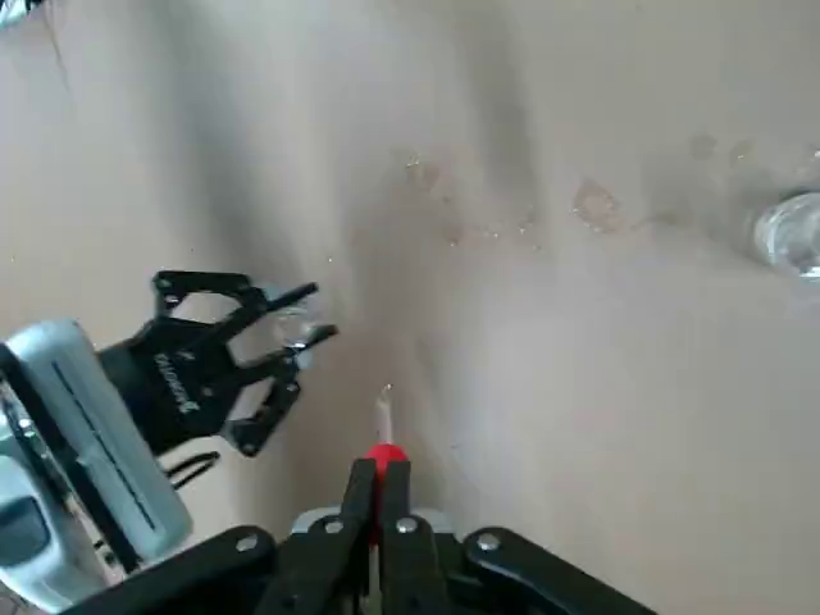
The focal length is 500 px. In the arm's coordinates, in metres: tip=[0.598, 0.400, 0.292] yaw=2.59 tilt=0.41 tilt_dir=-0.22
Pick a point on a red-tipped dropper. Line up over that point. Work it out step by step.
Red-tipped dropper: pixel (385, 434)
Spot straight below the gripper: (534, 295)
Offset right in the image ≈ -0.145 m
Offset up in the image ≈ -0.158 m
Image right, in the arm's axes = (cos(yaw), sin(yaw)) = (cos(2.59), sin(2.59)) = (-0.852, 0.524)
Image up, in the arm's axes = (-sin(yaw), cos(yaw)) = (-0.524, -0.852)
Move = offset right · image right + offset up · image up = -0.145 · (-0.852, 0.524) + (-0.158) · (-0.524, -0.852) = (0.206, 0.059) m
Goal = tip + move = (0.598, 0.400) + (0.206, 0.059) = (0.804, 0.459) m
Length of the move = √(0.206² + 0.059²) = 0.214 m
Lined up before moving (within 0.02 m)? 0.214 ≥ 0.02, so no
